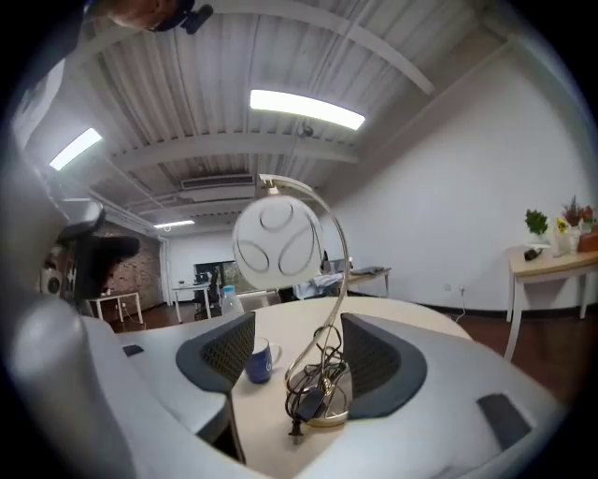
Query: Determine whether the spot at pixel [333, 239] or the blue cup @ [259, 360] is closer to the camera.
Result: the blue cup @ [259, 360]
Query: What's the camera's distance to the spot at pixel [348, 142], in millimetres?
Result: 2293 millimetres
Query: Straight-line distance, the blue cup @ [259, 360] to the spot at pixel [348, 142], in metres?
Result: 3.147 metres
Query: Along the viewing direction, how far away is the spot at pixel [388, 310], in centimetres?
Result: 53.5 centimetres
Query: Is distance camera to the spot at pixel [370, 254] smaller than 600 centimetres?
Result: yes
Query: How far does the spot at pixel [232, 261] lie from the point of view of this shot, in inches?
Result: 187.7 inches
